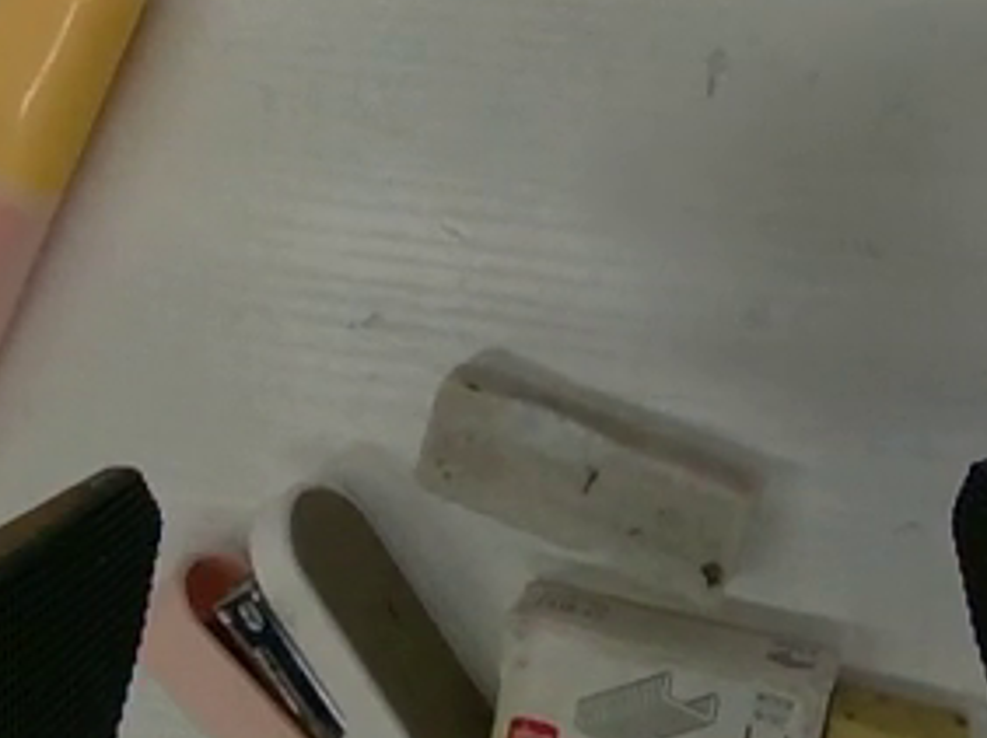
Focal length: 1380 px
**Determine the length of the grey-white eraser at pixel (593,470). Measure in millimetres.**
56 millimeters

**Can you tell how far the grey-white eraser at pixel (593,470) is from the camera, in millimetres?**
219 millimeters

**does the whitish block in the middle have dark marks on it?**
yes, it has a few small dark specks and smudges on it.

**Quick check: the grey-white eraser at pixel (593,470) wider than 50 millimeters?**
no

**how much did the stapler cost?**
i can't tell what it cost just from the photo.

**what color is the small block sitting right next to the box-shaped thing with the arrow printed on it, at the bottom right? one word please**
yellow

